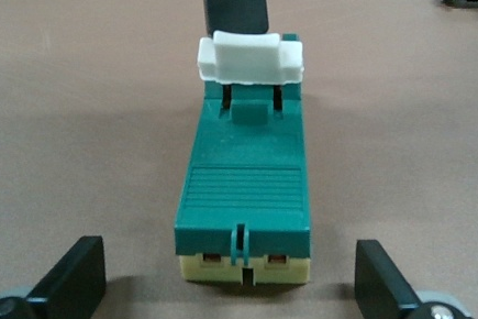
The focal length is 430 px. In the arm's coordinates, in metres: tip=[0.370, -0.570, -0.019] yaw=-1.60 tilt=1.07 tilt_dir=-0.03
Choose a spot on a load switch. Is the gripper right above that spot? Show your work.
Load switch: pixel (246, 183)
Where the gripper would land: (232, 262)
Error right in the image: about 0.007 m
Error up in the image: about 0.003 m
Image right, in the arm's axes = (cos(yaw), sin(yaw)) = (cos(-1.60), sin(-1.60)) = (-0.029, -1.000)
Image up, in the arm's axes = (-sin(yaw), cos(yaw)) = (1.000, -0.029)
Move = error right * image right + error up * image up = 0.007 * (-0.029, -1.000) + 0.003 * (1.000, -0.029) = (0.003, -0.007) m
Goal = tip + move = (0.370, -0.570) + (0.003, -0.007) = (0.373, -0.577) m
Length of the move = sqrt(0.003^2 + (-0.007)^2) = 0.008 m
Lined up (within 0.02 m)? 0.008 < 0.02, so yes
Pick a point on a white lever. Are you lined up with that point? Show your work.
White lever: pixel (251, 61)
Where the gripper would land: (232, 262)
Error right in the image: about 0.009 m
Error up in the image: about 0.050 m
Image right, in the arm's axes = (cos(yaw), sin(yaw)) = (cos(-1.60), sin(-1.60)) = (-0.029, -1.000)
Image up, in the arm's axes = (-sin(yaw), cos(yaw)) = (1.000, -0.029)
Move = error right * image right + error up * image up = 0.009 * (-0.029, -1.000) + 0.050 * (1.000, -0.029) = (0.050, -0.010) m
Goal = tip + move = (0.370, -0.570) + (0.050, -0.010) = (0.420, -0.580) m
Length of the move = sqrt(0.050^2 + (-0.010)^2) = 0.051 m
Lined up (within 0.02 m)? 0.051 >= 0.02, so no
